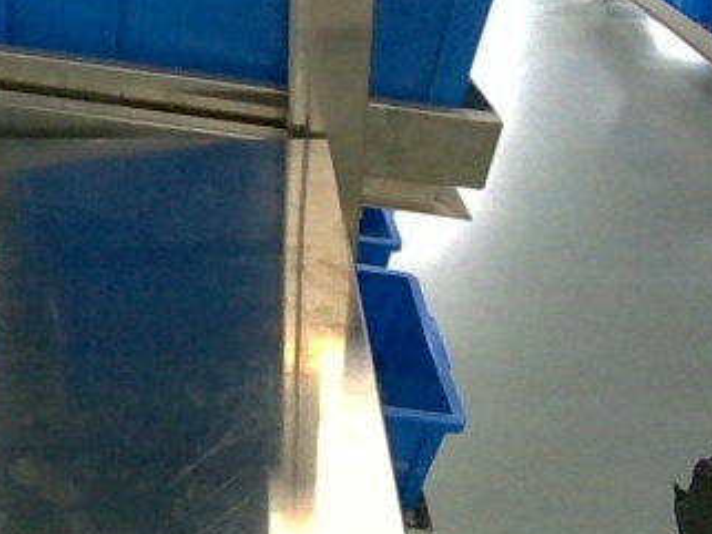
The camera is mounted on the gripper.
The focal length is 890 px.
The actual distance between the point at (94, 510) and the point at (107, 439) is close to 47 mm.
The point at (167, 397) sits 439 mm from the camera.
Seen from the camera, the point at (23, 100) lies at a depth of 741 mm.
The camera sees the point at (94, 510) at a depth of 367 mm.
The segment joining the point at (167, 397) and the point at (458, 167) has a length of 481 mm.
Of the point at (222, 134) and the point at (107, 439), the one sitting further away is the point at (222, 134).
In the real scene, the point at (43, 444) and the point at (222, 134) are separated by 418 mm, point to point.
